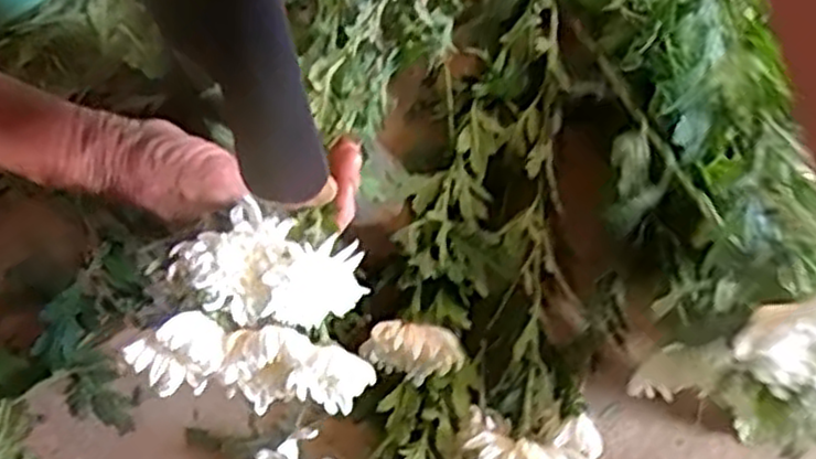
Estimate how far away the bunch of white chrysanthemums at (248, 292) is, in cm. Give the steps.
Edge pixels: (124, 362), (367, 362)
Physical size ≈ 11.7 cm
Size in pixels = 367 − 124 = 243 px
Focal length ≈ 800 px
Depth = focal length × physical size / size in pixels = 800 × 11.7 / 243 = 38.5 cm
